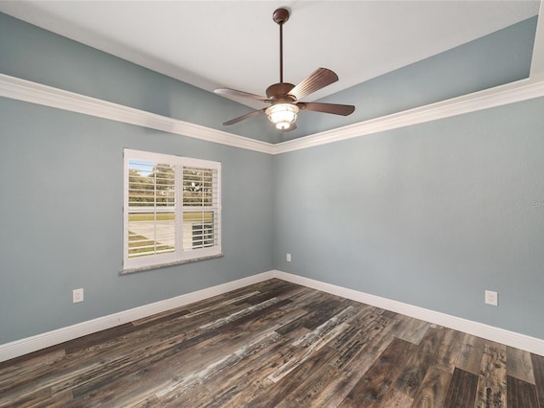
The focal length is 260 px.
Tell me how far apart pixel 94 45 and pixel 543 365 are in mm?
5127

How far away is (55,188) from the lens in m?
2.45

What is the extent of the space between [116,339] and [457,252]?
3612 mm

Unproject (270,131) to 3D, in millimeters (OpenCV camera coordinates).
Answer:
(-36, -1274, 4666)

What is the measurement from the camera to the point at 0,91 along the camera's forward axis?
2.17 meters

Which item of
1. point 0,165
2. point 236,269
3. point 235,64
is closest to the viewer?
point 0,165

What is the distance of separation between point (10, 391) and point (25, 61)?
273cm

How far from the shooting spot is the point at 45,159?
2404 mm

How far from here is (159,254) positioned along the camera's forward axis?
10.4 ft

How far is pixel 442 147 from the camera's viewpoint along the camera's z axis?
9.77 ft

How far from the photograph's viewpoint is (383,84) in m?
3.51

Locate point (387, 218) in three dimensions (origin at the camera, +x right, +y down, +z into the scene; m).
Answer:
(1.44, 0.19, 3.39)

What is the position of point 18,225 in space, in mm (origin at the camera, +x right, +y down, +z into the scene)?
(-2263, 192, 2270)

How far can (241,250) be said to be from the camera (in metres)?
4.14

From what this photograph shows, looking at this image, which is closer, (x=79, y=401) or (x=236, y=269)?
(x=79, y=401)

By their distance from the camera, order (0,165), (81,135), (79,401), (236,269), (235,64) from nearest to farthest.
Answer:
(79,401) < (0,165) < (81,135) < (235,64) < (236,269)

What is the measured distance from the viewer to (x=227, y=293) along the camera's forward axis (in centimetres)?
383

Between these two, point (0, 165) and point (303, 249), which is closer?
point (0, 165)

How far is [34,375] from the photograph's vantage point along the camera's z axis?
79.4 inches

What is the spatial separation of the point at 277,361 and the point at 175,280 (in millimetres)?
1692

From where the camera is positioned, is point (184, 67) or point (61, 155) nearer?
point (61, 155)

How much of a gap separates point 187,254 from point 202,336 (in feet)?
3.74

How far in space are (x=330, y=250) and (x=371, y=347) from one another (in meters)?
1.55
